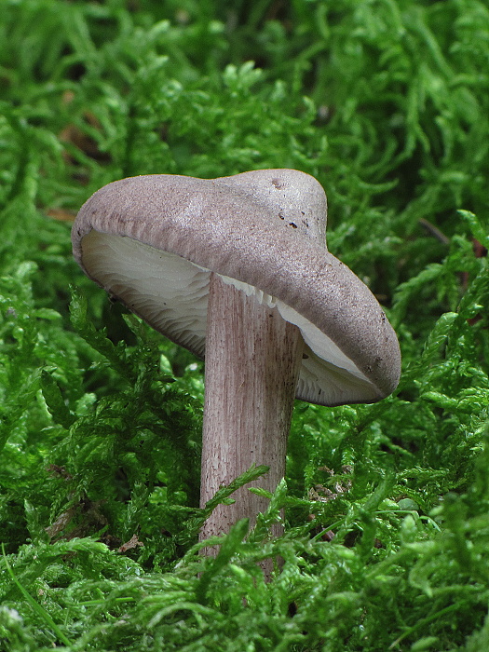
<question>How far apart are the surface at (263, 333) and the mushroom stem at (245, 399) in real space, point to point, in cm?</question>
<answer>Approximately 1.1 cm</answer>
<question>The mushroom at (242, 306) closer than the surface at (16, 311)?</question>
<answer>Yes</answer>
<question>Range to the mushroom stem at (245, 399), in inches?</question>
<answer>Approximately 6.5 in</answer>
